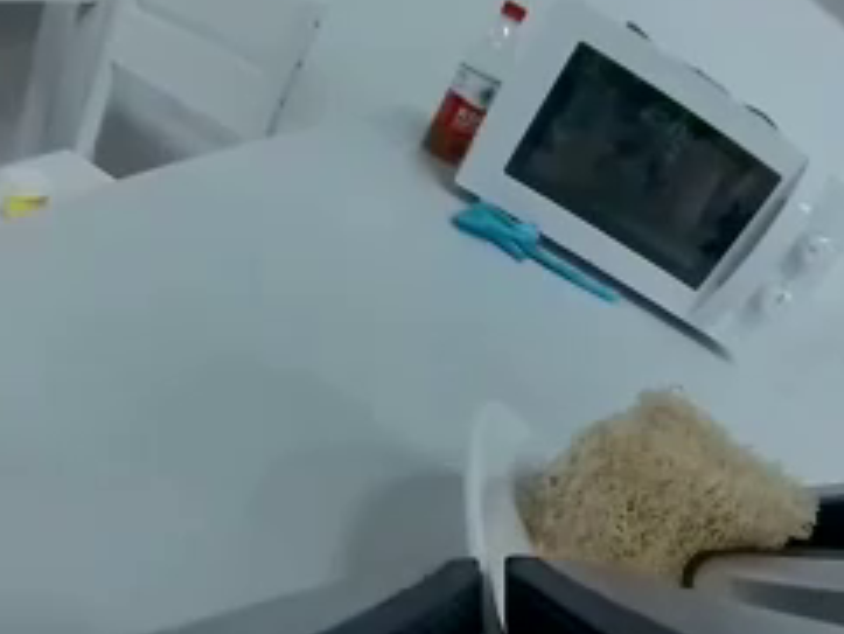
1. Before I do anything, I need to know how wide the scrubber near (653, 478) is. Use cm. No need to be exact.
6 centimetres
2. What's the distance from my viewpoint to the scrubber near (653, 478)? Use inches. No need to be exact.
6 inches
